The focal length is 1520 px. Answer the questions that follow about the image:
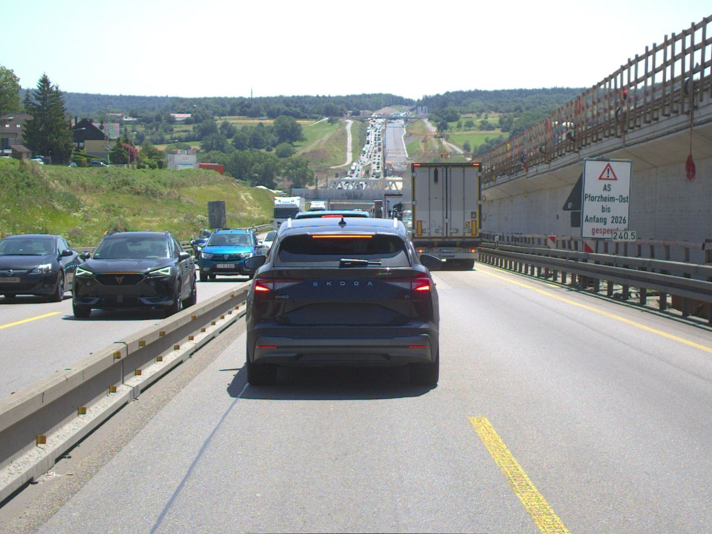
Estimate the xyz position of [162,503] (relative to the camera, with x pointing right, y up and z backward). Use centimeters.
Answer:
(-107, -130, -842)

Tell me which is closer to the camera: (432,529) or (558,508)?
(432,529)

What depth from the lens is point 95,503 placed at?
8499mm

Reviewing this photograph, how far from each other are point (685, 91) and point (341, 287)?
88.6 ft

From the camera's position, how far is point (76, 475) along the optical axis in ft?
30.9

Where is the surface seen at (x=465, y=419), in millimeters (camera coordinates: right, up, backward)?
(866, -1193, -12037)

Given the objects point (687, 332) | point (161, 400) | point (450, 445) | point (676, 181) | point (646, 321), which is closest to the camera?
point (450, 445)

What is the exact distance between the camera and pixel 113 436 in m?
11.1

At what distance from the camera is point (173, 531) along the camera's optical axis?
7.71 metres

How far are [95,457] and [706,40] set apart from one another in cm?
2875

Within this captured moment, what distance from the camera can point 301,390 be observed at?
14022 millimetres

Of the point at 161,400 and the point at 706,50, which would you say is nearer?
the point at 161,400

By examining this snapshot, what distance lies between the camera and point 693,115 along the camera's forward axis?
127 ft

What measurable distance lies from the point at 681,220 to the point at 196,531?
1547 inches

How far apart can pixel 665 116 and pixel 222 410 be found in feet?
101

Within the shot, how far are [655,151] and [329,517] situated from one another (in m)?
39.3

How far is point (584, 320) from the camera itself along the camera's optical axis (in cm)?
2437

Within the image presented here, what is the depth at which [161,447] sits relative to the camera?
415 inches

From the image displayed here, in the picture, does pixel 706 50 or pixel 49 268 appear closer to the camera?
pixel 49 268

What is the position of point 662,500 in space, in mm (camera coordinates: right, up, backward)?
(1724, -1306, -8570)

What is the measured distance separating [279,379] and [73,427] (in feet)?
12.4

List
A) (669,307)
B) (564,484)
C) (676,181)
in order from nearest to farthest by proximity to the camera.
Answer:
(564,484) < (669,307) < (676,181)

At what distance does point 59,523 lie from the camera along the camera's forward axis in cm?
791
